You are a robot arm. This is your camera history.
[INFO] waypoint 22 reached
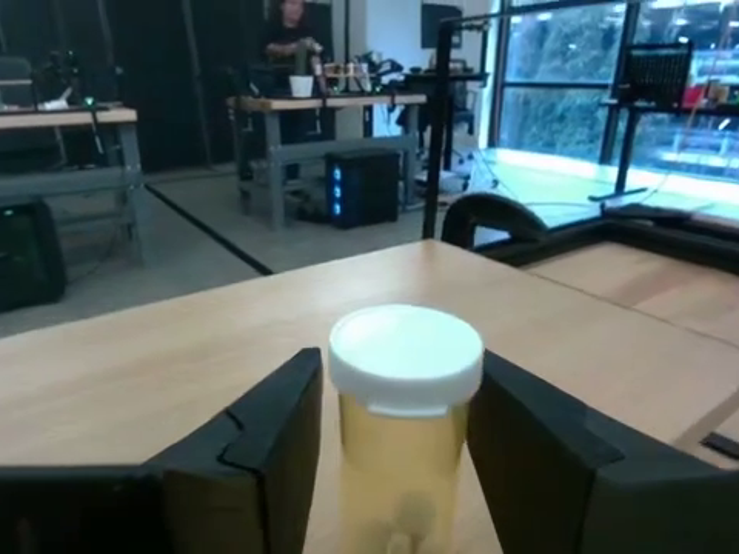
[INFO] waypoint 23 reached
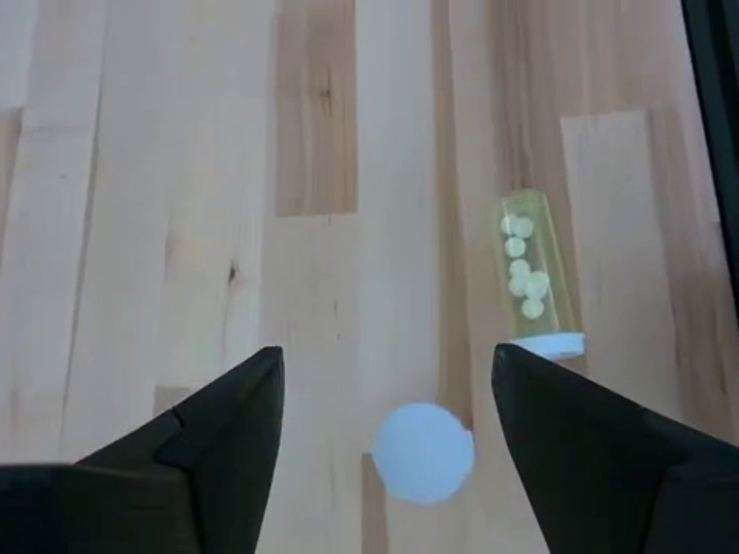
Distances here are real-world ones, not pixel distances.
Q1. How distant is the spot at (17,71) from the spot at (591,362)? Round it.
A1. Approximately 1 ft

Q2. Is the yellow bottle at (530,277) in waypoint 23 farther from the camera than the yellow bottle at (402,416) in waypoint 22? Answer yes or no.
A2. Yes

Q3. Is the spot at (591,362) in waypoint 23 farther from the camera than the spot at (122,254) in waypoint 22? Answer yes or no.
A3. No

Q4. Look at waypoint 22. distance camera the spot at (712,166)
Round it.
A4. Approximately 12 ft

